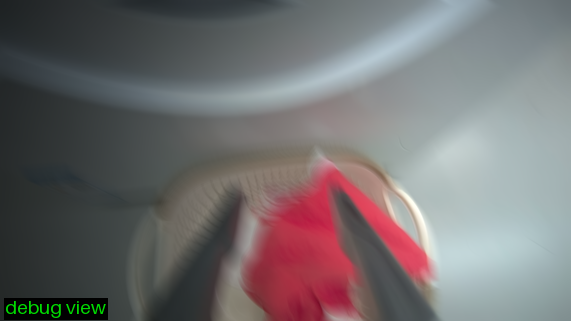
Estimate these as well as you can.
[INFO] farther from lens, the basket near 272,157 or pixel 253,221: pixel 253,221
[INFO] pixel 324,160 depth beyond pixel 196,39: 107 millimetres
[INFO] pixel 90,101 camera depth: 164 millimetres
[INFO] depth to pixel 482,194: 460 millimetres
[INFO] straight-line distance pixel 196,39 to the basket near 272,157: 144 millimetres
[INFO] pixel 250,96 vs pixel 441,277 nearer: pixel 250,96
